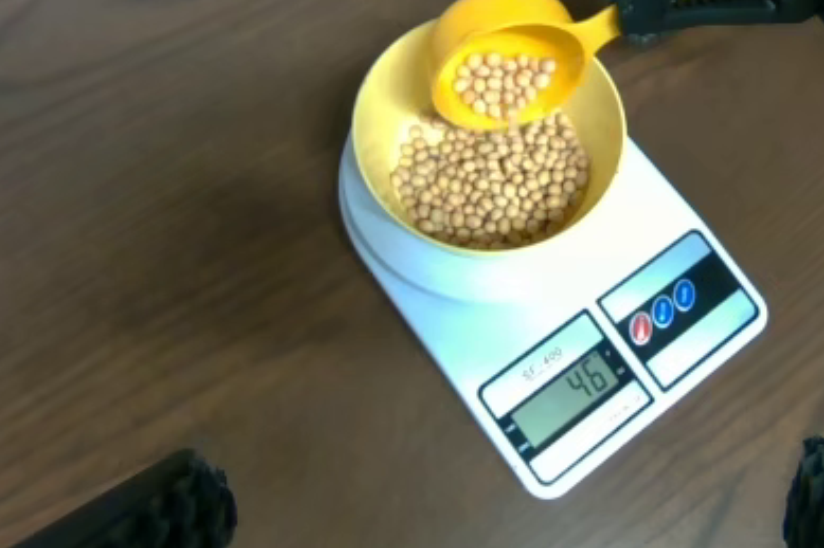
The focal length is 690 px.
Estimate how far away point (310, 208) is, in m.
0.372
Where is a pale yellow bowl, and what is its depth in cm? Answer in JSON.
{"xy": [392, 96], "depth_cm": 31.9}
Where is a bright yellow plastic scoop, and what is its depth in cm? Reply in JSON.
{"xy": [511, 22], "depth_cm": 27.1}
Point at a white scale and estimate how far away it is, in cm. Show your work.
Position in the image: (577, 331)
Endpoints: (424, 341), (655, 169)
Size in pixels = sqrt((655 - 424)^2 + (341 - 169)^2) = 288 px
Real size: about 15.0 cm
Distance from the camera = focal length * real size / size in pixels = 690 * 15.0 / 288 = 35.9 cm
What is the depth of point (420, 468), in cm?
33.0
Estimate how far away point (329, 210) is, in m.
0.372
